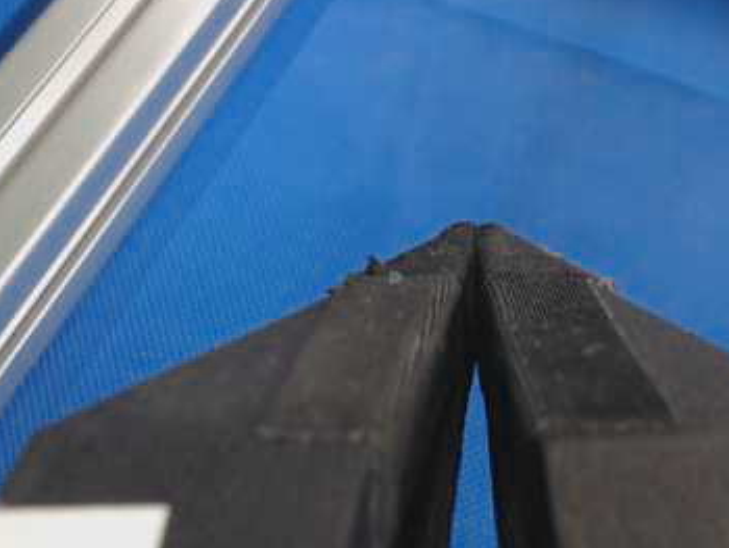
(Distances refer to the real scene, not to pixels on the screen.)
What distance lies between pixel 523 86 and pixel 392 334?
19.6 cm

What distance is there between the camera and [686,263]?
26.5 cm

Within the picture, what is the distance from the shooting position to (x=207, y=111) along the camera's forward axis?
28.0 centimetres

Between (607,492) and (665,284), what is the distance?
0.197 m

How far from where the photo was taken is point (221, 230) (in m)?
0.266

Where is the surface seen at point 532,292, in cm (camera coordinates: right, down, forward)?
(1.5, 0.2, 11.7)

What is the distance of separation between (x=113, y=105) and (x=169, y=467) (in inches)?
7.30

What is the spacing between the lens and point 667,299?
26.1cm

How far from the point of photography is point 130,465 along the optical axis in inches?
2.97

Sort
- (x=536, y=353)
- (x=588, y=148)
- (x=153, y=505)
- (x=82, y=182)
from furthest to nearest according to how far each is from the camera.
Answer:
(x=588, y=148) → (x=82, y=182) → (x=536, y=353) → (x=153, y=505)

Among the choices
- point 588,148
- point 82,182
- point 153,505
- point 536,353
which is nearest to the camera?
point 153,505

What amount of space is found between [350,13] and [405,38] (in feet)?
0.046

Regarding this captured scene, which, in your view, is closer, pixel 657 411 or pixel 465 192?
pixel 657 411

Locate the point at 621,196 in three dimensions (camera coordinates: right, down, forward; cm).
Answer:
(5.4, -1.6, 27.4)

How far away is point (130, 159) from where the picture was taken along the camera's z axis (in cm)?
25.9

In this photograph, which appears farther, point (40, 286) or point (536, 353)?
point (40, 286)

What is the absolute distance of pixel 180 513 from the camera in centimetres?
7.1

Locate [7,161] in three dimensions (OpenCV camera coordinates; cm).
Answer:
(-6.4, -2.0, 24.3)

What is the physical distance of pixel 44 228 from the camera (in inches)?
9.22

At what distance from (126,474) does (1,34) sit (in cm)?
23.9

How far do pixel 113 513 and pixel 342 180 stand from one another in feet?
0.675

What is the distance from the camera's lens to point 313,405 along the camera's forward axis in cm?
8.5
